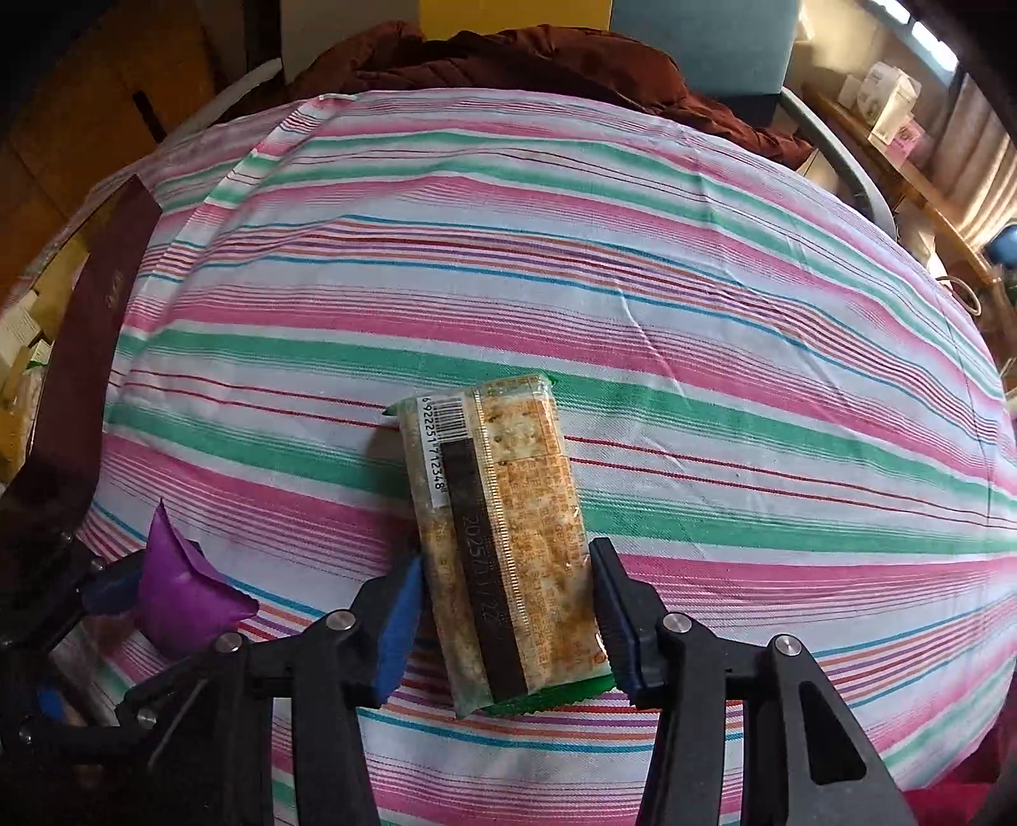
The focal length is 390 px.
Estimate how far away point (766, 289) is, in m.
0.166
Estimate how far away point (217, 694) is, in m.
0.047
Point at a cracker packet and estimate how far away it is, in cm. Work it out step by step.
Pixel: (496, 503)
Edges: (425, 562), (584, 532)
Size in the image = √((584 − 425)² + (562 − 532)²) = 162 px
Physical size ≈ 4.6 cm
Distance = focal length × physical size / size in the image = 390 × 4.6 / 162 = 11.1 cm
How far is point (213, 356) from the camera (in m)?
0.143
